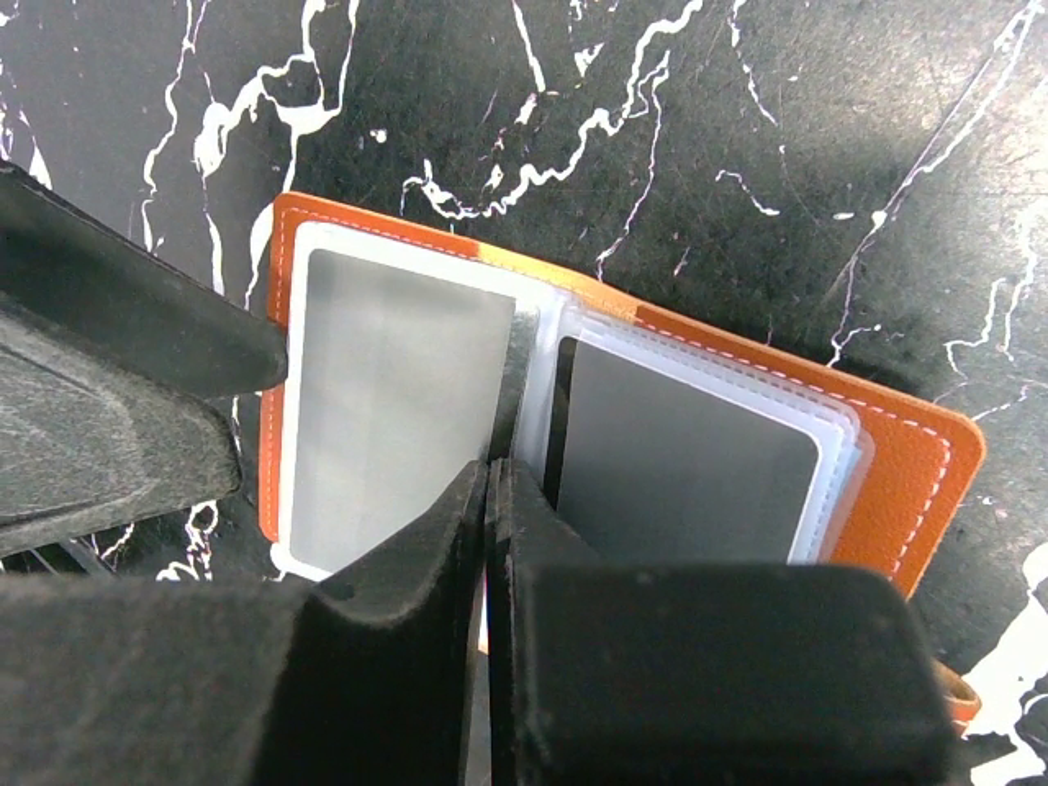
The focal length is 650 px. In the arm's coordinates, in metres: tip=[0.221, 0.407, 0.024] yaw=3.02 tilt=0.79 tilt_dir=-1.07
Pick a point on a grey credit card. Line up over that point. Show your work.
Grey credit card: at (664, 470)
Spot straight below the gripper: (490, 471)
Gap right in the picture ~ 0.040 m
Gap up in the picture ~ 0.008 m
Picture right, in the arm's axes = (cos(yaw), sin(yaw)) = (cos(3.02), sin(3.02)) = (-0.993, 0.121)
Picture up, in the arm's axes = (-sin(yaw), cos(yaw)) = (-0.121, -0.993)
Move = gap right * picture right + gap up * picture up = 0.040 * (-0.993, 0.121) + 0.008 * (-0.121, -0.993) = (-0.041, -0.003) m
New position = tip + move = (0.221, 0.407) + (-0.041, -0.003) = (0.180, 0.404) m
Distance to move = sqrt((-0.041)**2 + (-0.003)**2) = 0.041 m
Lined up already (within 0.02 m)? 0.041 >= 0.02, so no
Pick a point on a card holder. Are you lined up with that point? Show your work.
Card holder: at (438, 364)
Spot straight below the gripper: (490, 471)
Gap right in the picture ~ -0.012 m
Gap up in the picture ~ 0.024 m
Picture right, in the arm's axes = (cos(yaw), sin(yaw)) = (cos(3.02), sin(3.02)) = (-0.993, 0.121)
Picture up, in the arm's axes = (-sin(yaw), cos(yaw)) = (-0.121, -0.993)
Move = gap right * picture right + gap up * picture up = -0.012 * (-0.993, 0.121) + 0.024 * (-0.121, -0.993) = (0.009, -0.025) m
New position = tip + move = (0.221, 0.407) + (0.009, -0.025) = (0.230, 0.382) m
Distance to move = sqrt(0.009**2 + (-0.025)**2) = 0.027 m
Lined up (within 0.02 m)? 0.027 >= 0.02, so no
